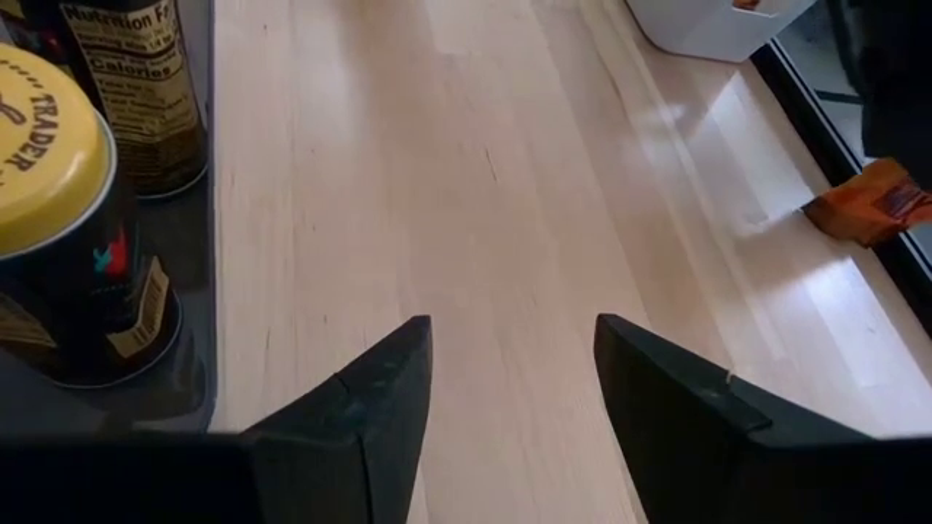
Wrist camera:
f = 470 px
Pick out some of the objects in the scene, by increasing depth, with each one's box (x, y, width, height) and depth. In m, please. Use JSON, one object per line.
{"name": "black can yellow lid", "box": [0, 44, 111, 214], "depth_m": 0.092}
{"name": "black can", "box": [0, 45, 182, 342], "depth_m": 0.117}
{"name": "black can", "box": [0, 0, 208, 198], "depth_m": 0.148}
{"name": "dark gray tray", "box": [0, 176, 217, 261], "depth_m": 0.176}

